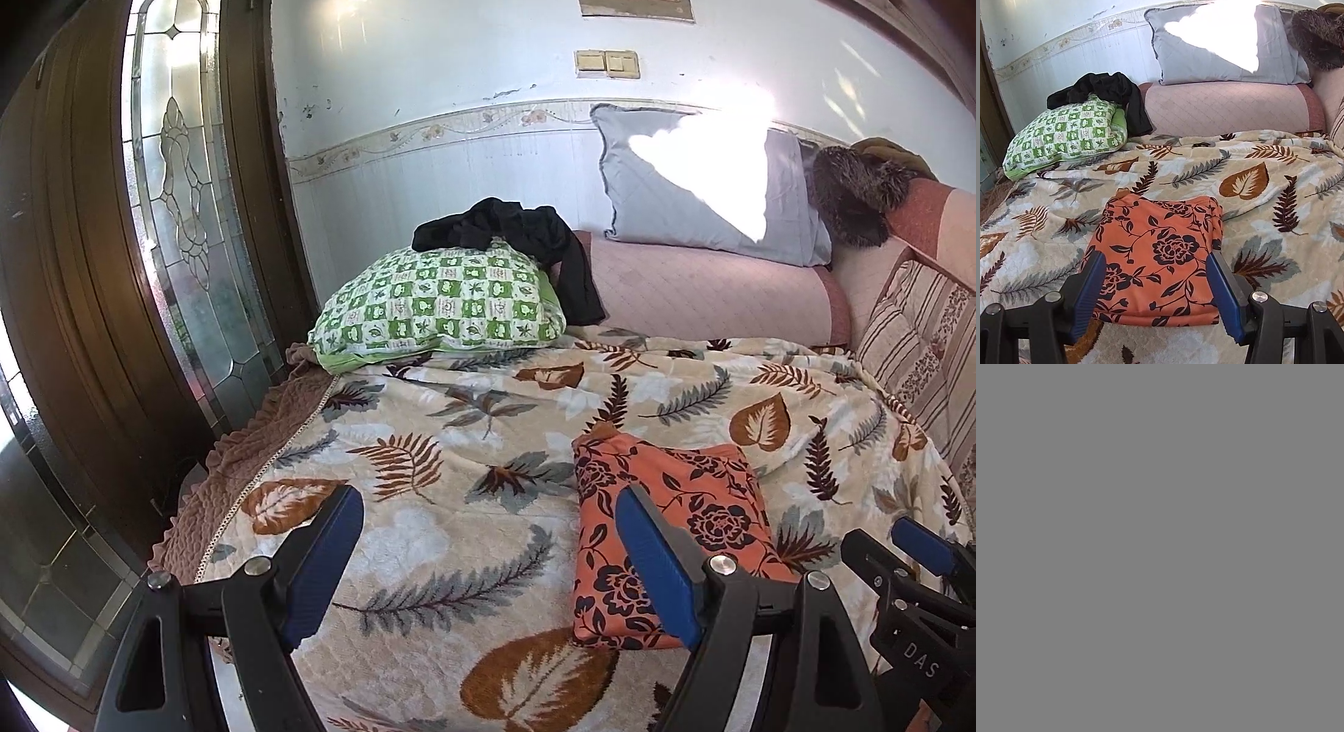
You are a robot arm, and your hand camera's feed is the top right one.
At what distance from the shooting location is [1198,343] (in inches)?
9.26

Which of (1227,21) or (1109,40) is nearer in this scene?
(1227,21)

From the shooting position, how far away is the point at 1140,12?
0.775 meters

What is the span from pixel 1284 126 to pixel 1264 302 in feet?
2.540

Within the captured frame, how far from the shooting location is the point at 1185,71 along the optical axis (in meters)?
0.784

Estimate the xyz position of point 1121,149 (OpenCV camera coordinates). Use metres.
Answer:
(-0.150, -0.121, 0.786)

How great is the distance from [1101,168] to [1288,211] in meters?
0.559

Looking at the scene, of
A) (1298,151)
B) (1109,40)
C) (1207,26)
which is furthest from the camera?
(1109,40)

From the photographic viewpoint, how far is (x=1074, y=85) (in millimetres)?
766

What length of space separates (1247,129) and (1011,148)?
0.897m

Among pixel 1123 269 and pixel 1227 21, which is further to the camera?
pixel 1227 21

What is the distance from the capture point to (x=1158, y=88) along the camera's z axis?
2.689ft

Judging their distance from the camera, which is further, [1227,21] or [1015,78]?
[1015,78]

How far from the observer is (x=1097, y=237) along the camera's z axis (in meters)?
0.353

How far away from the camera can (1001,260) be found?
1.285ft

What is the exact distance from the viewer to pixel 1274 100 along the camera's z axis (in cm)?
67.8

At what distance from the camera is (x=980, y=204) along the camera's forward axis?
617mm

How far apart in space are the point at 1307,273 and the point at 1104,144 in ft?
2.171

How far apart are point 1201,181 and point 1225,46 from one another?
57.9 cm

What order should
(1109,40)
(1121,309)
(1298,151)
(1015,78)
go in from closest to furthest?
(1121,309), (1298,151), (1109,40), (1015,78)

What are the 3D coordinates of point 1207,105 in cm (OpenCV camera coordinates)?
(16.1, -27.4, 73.1)

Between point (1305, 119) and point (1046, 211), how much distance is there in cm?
92.5

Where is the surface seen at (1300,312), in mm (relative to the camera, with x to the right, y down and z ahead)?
(61, 55, 66)
